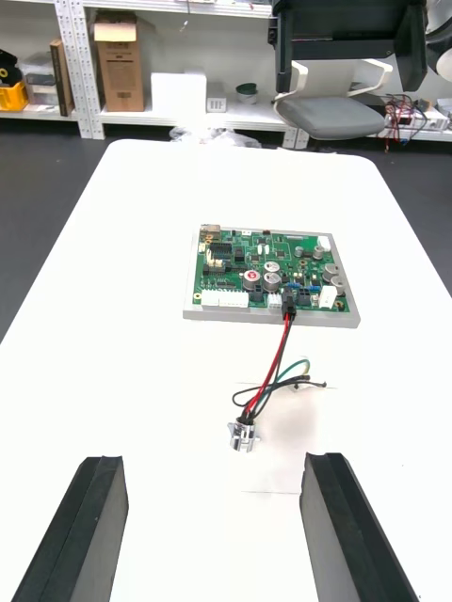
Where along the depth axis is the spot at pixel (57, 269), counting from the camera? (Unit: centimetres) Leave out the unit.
65.0
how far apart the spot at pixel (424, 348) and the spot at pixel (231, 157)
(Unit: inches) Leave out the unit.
27.8
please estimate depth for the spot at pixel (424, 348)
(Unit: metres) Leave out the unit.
0.583
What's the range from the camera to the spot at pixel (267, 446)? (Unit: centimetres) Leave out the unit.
45.1
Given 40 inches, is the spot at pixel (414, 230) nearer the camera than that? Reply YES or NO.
NO
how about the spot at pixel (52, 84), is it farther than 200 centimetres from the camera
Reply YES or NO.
YES
